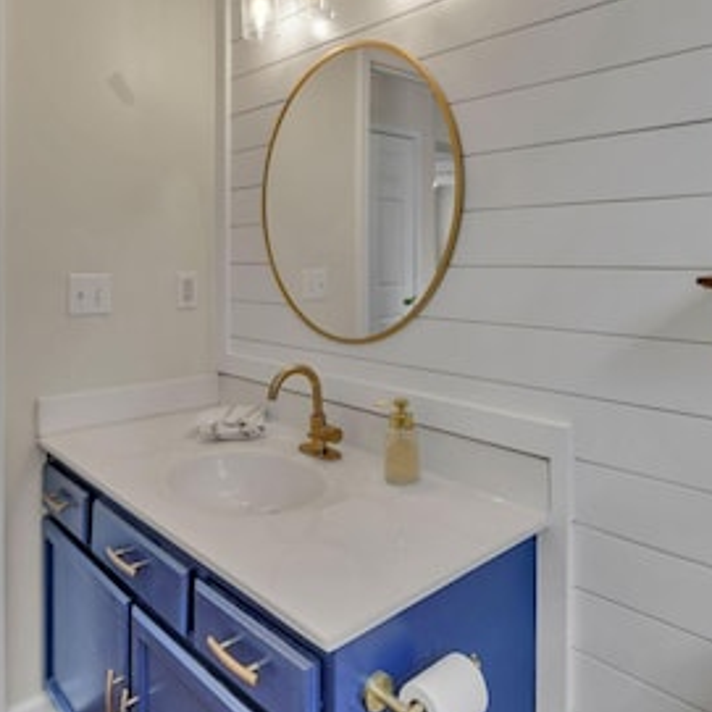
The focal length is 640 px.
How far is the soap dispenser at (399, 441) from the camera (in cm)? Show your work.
Opposite edges: (401, 397), (401, 486)
Real size ≈ 18.6 cm
Size in the image = 486 - 397 = 89 px
Distance = focal length * real size / size in the image = 640 * 18.6 / 89 = 133.8 cm
